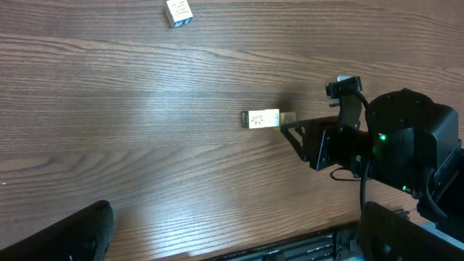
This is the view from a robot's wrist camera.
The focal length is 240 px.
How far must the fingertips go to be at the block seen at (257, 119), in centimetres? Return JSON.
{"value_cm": 31}
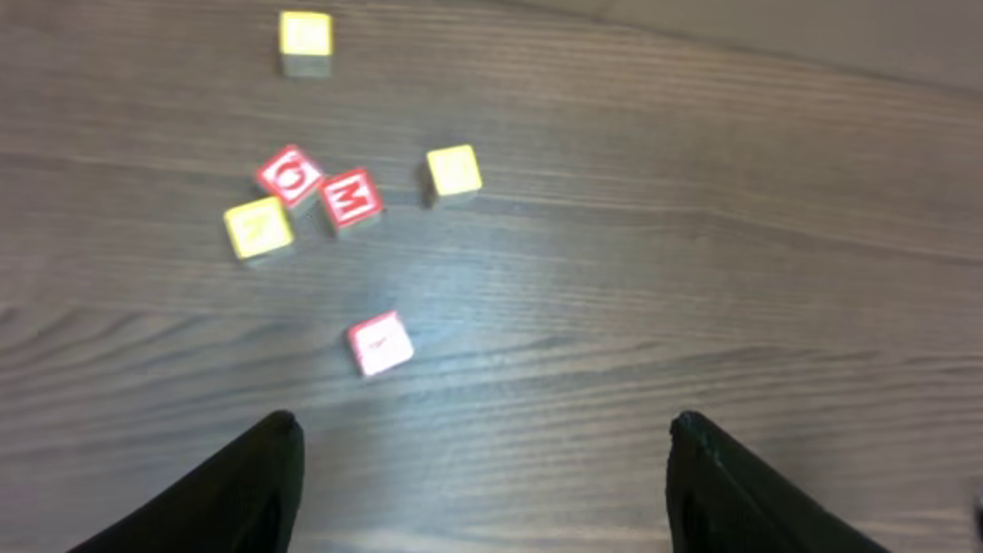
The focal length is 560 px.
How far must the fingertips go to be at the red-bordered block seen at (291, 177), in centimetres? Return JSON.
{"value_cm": 27}
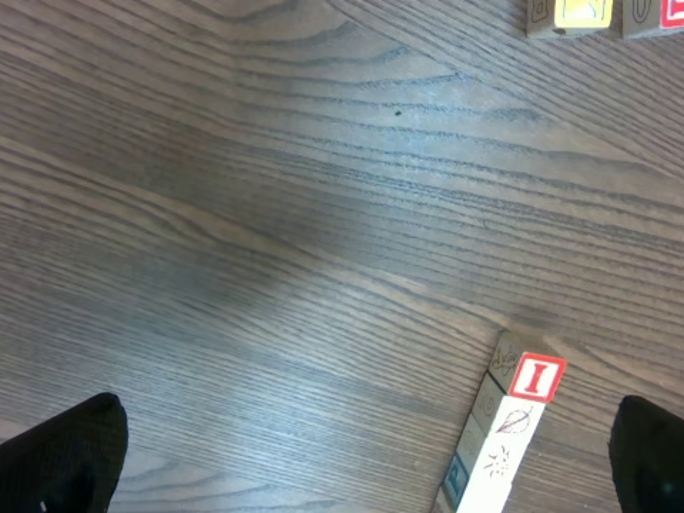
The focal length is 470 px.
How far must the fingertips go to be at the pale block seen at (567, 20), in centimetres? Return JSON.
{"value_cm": 22}
